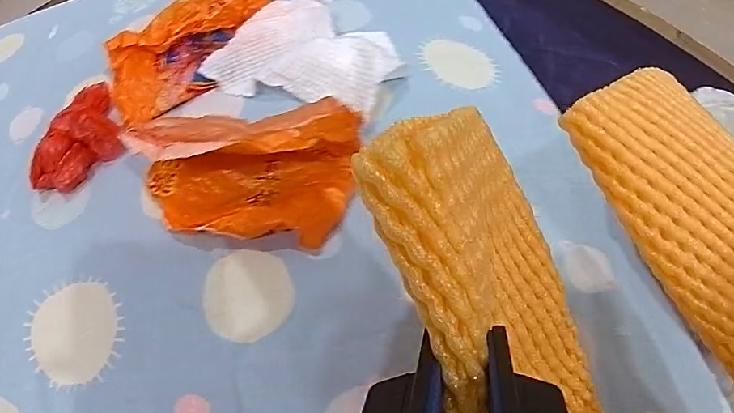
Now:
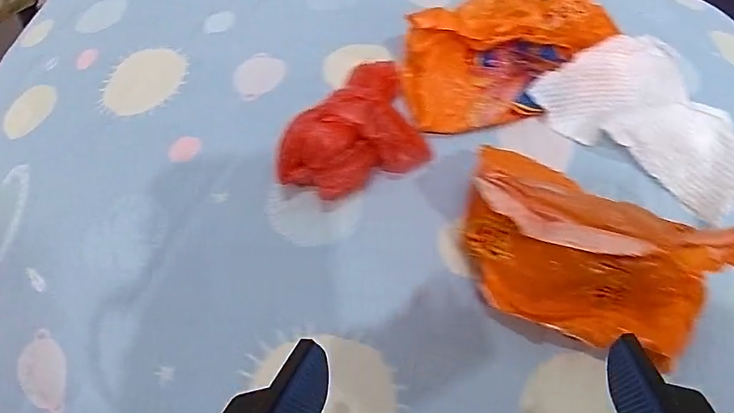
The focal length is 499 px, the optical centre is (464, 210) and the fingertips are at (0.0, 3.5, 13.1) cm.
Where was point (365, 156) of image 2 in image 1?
[81, 153]
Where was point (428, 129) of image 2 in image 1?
[129, 122]
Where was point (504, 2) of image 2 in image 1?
[181, 9]
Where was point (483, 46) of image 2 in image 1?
[163, 48]
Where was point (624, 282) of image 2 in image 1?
[274, 187]
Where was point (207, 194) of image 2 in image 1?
out of view
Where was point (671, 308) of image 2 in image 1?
[311, 194]
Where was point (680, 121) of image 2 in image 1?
[323, 51]
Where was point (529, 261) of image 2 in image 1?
[192, 190]
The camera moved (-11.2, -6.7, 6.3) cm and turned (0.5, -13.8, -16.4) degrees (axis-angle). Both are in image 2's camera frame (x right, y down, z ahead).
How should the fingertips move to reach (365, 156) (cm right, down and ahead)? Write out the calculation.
In image 1: (81, 153)
Lens distortion: too large to triangulate
Estimated depth ≈ 23.2 cm
Right of the camera = (x - centre x) × depth / focal length = (365 - 464) × 23.2 / 499 = -4.6 cm
Down from the camera = (y - centre y) × depth / focal length = (156 - 210) × 23.2 / 499 = -2.5 cm
Offset = (right, down, depth) - fingertips = (-4.6, -2.5, 23.2) - (0.0, 3.5, 13.1) = (-4.6, -6.0, 10.1) cm
Is that point where the fingertips would close? no
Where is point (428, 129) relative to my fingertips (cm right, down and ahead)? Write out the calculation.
In image 1: (129, 122)
Lens distortion: too large to triangulate
Estimated depth ≈ 26.7 cm
Right of the camera = (x - centre x) × depth / focal length = (428 - 464) × 26.7 / 499 = -1.9 cm
Down from the camera = (y - centre y) × depth / focal length = (129 - 210) × 26.7 / 499 = -4.3 cm
Offset = (right, down, depth) - fingertips = (-1.9, -4.3, 26.7) - (0.0, 3.5, 13.1) = (-1.9, -7.8, 13.6) cm
Is that point where the fingertips would close? no
